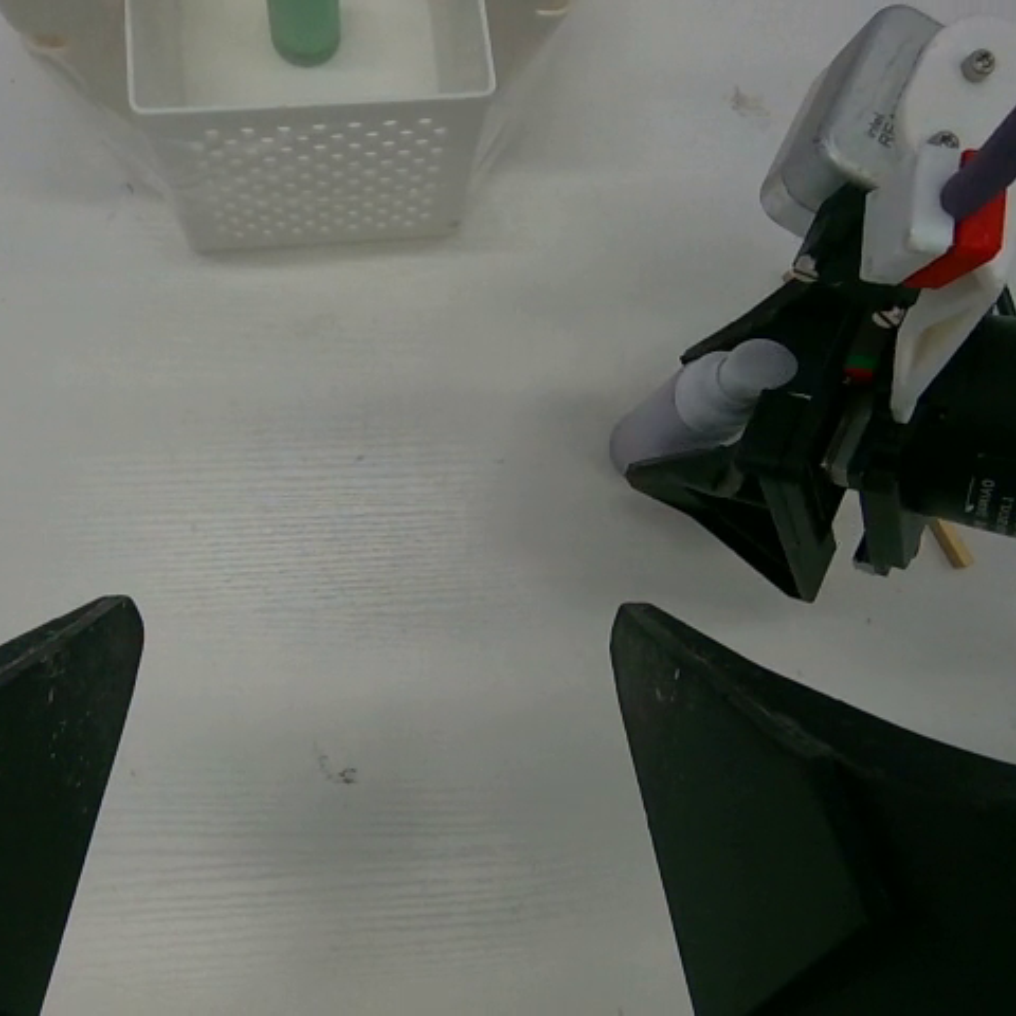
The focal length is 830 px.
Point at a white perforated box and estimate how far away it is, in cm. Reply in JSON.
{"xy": [280, 153], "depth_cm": 29.1}
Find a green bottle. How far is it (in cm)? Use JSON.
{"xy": [314, 32], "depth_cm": 35.1}
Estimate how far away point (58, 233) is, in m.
0.357
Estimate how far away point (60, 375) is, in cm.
34.8
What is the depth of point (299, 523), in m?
0.344
